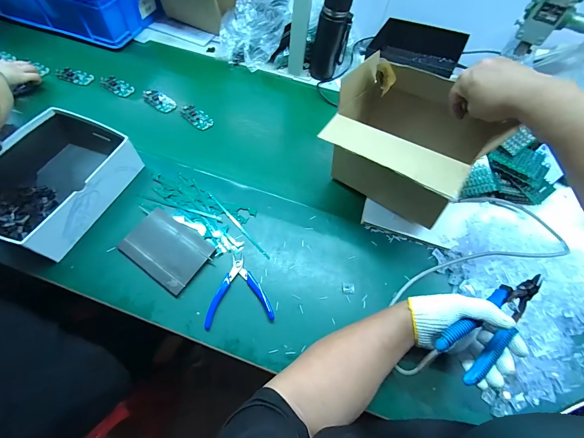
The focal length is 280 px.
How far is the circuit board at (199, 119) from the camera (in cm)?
71.0
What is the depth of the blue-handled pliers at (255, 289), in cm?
48.4
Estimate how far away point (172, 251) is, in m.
0.508
